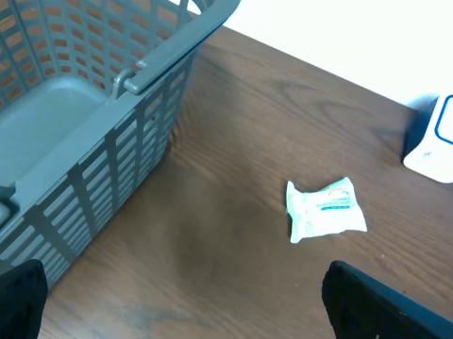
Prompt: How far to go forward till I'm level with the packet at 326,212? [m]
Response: Approximately 0.290 meters

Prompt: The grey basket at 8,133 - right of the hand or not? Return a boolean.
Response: False

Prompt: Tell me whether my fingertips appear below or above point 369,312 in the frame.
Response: Above

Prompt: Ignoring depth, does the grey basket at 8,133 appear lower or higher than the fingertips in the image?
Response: Higher

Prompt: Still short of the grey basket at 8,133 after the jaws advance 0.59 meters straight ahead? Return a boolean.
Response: False

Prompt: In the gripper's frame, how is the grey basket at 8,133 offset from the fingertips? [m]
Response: 0.255 meters left / 0.076 meters down / 0.354 meters forward

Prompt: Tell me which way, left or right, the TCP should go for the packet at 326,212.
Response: Right

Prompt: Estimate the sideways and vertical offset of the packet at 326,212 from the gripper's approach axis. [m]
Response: 0.202 meters right / 0.171 meters down

